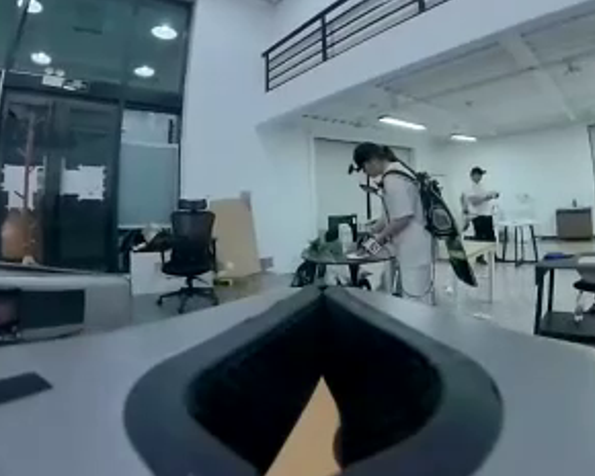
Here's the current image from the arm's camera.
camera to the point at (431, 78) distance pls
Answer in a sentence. By my estimate, the point at (431, 78) is 3.13 meters from the camera.
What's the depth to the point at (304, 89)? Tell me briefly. The depth of the point at (304, 89) is 3.65 meters.
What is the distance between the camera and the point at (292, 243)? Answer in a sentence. From where the picture was taken, the point at (292, 243) is about 5.31 meters away.
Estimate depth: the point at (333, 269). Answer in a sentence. From the lens, the point at (333, 269) is about 3.12 meters away.
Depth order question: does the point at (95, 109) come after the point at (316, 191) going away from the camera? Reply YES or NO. NO
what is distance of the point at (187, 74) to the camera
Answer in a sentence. In this image, the depth of the point at (187, 74) is roughly 4.02 meters.
